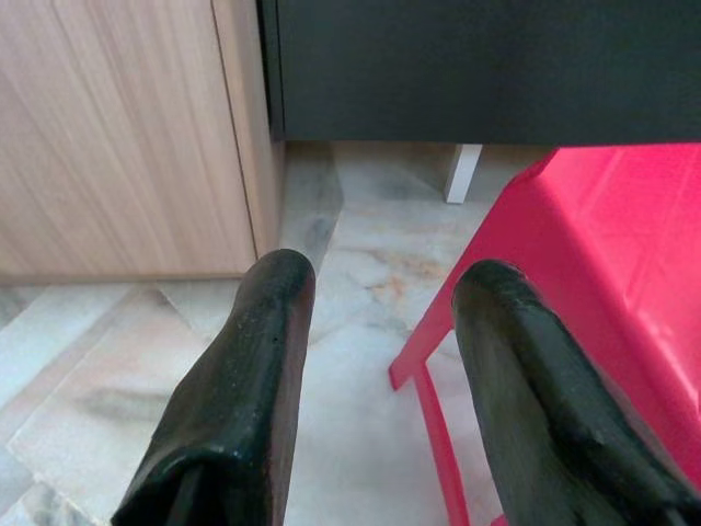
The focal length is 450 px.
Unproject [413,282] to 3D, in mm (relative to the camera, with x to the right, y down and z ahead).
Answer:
(108, 38, 816)

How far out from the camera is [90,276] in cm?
68.3

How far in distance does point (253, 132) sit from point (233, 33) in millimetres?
126

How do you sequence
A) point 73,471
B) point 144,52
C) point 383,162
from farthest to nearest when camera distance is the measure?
point 383,162 > point 73,471 > point 144,52

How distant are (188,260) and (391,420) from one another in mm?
379

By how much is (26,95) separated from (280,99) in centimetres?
30.2

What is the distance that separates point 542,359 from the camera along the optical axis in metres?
0.065

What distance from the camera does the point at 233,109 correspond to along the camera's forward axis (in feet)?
1.540

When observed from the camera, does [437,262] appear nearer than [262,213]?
No

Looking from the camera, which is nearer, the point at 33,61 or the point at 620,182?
the point at 620,182

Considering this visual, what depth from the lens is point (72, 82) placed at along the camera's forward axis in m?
0.434

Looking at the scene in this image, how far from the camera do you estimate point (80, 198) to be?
1.810 ft

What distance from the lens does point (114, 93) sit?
44.5cm

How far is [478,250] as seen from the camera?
401 mm

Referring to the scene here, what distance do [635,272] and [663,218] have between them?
5.9 centimetres

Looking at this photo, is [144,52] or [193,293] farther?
[193,293]

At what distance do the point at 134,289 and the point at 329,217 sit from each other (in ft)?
1.256

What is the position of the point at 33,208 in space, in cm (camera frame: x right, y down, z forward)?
(-40.7, -6.6, 56.2)

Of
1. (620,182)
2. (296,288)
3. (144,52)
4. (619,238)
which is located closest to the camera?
(296,288)

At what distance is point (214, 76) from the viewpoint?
43.6cm

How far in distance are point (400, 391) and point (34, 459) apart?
1.672 feet

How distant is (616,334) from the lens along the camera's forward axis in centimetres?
24.4

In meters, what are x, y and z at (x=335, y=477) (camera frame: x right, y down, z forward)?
(-0.025, 0.290, 0.596)
